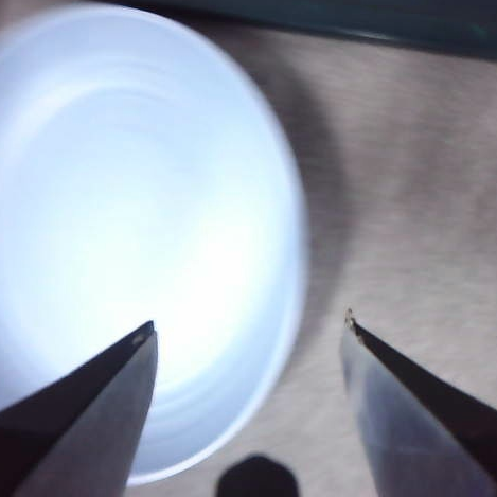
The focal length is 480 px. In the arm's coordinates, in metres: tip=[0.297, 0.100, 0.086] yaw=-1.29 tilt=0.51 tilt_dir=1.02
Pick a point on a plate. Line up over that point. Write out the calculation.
Plate: at (110, 181)
Going straight down, the gripper lands at: (317, 313)
Error right in the image ≈ -0.099 m
Error up in the image ≈ 0.057 m
Image right, in the arm's axes = (cos(yaw), sin(yaw)) = (cos(-1.29), sin(-1.29)) = (0.277, -0.961)
Image up, in the arm's axes = (-sin(yaw), cos(yaw)) = (0.961, 0.277)
Move = error right × image right + error up × image up = -0.099 × (0.277, -0.961) + 0.057 × (0.961, 0.277) = (0.027, 0.111) m
Goal = tip + move = (0.297, 0.100) + (0.027, 0.111) = (0.324, 0.211) m
Length of the move = √(0.027² + 0.111²) = 0.114 m
Already lined up (within 0.02 m)? 0.114 ≥ 0.02, so no
